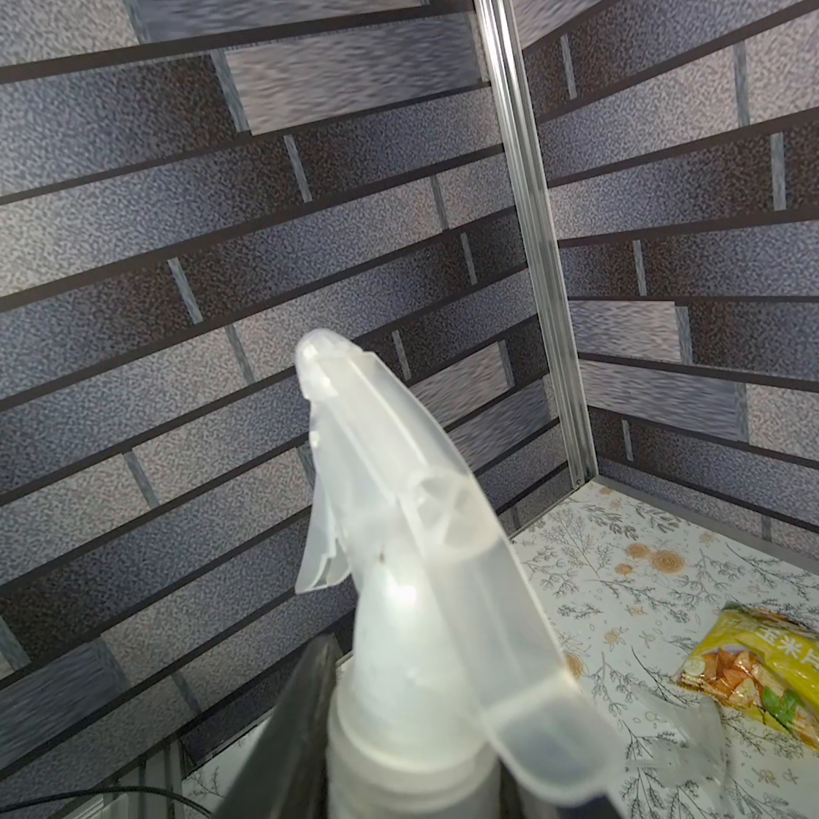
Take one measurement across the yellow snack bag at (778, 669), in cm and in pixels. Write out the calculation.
Physical size ≈ 9.6 cm
Edges: (755, 717), (800, 625)
Size in pixels = √((800 − 755)² + (717 − 625)²) = 102 px
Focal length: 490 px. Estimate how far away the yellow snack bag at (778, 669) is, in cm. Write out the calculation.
Distance = focal length × physical size ÷ size in pixels = 490 × 9.6 ÷ 102 = 46.1 cm
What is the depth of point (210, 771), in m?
0.576
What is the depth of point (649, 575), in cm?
64.0
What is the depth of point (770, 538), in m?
0.649
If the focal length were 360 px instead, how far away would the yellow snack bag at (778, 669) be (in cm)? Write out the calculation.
Distance = focal length × physical size ÷ size in pixels = 360 × 9.6 ÷ 102 = 33.9 cm
